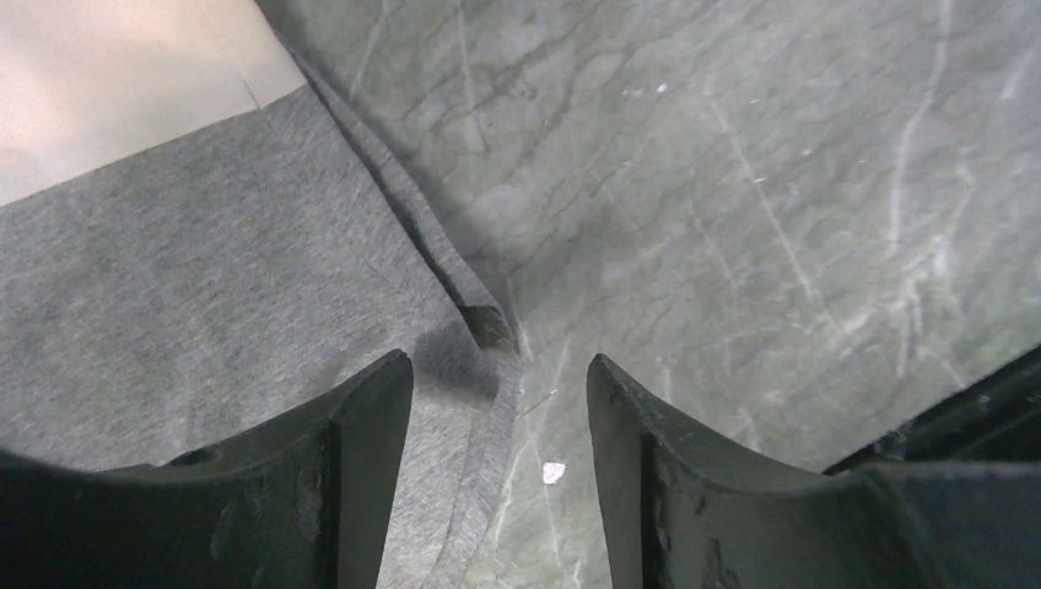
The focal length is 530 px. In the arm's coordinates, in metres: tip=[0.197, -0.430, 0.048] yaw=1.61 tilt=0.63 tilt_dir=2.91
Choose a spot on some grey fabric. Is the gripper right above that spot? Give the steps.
Grey fabric: at (222, 270)
Going straight down, the gripper lands at: (483, 325)
Gap right in the image ≈ -0.080 m
Gap up in the image ≈ 0.020 m
Image right, in the arm's axes = (cos(yaw), sin(yaw)) = (cos(1.61), sin(1.61)) = (-0.039, 0.999)
Image up, in the arm's axes = (-sin(yaw), cos(yaw)) = (-0.999, -0.039)
Move = gap right × image right + gap up × image up = -0.080 × (-0.039, 0.999) + 0.020 × (-0.999, -0.039) = (-0.017, -0.081) m
Target = tip + move = (0.197, -0.430) + (-0.017, -0.081) = (0.180, -0.511) m
Distance to move = √((-0.017)² + (-0.081)²) = 0.083 m
Lined up (within 0.02 m)? 0.083 ≥ 0.02, so no
